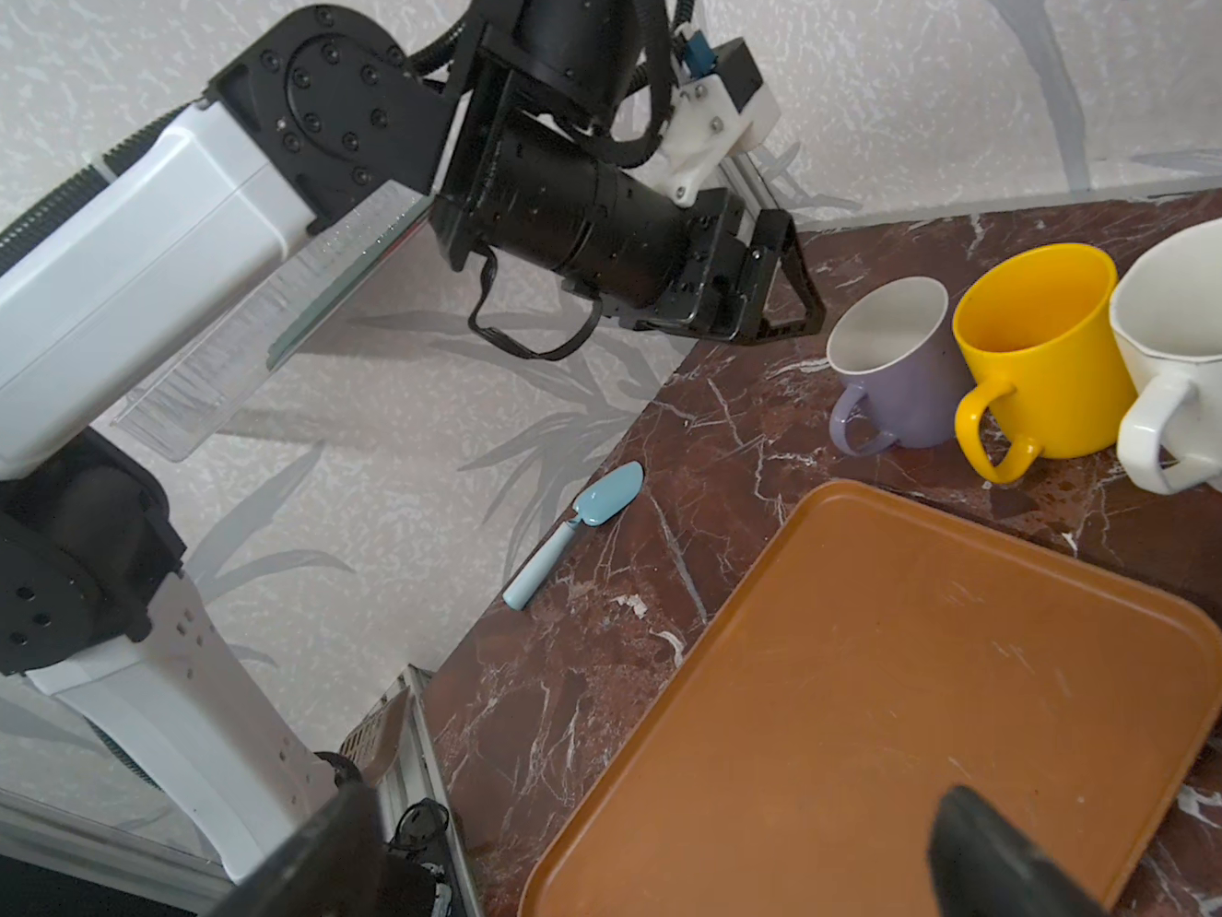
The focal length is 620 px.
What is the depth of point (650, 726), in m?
0.463
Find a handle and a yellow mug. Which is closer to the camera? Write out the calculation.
Handle: at (1170, 389), depth ≈ 26.5 cm
Yellow mug: at (1029, 320), depth ≈ 39.4 cm
Compare the depths: 26.5 < 39.4
Closer to the camera: handle
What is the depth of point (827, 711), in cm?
38.5
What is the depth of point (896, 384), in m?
0.421
